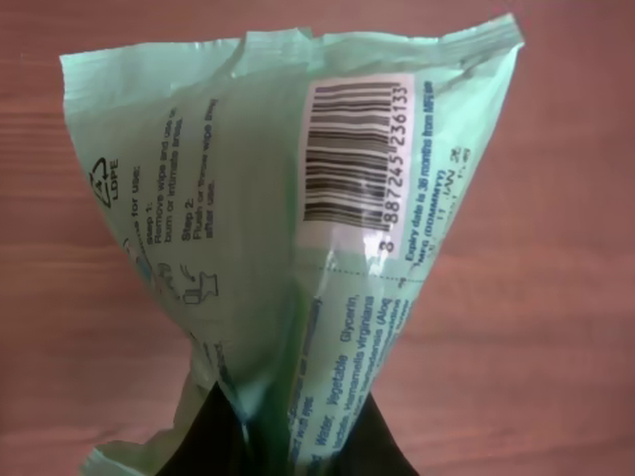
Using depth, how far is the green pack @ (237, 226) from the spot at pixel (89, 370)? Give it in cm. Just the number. 35.1
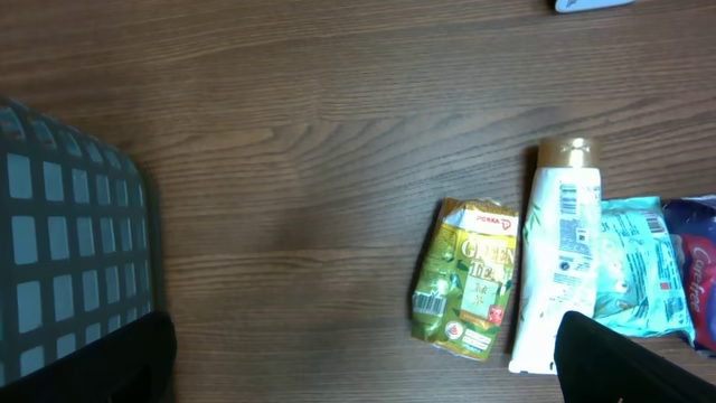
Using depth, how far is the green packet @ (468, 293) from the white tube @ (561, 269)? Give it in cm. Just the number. 8.1
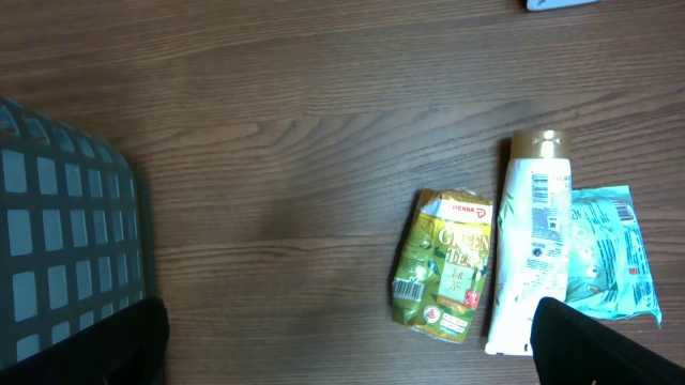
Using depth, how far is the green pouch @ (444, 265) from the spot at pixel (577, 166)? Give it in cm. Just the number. 17.4
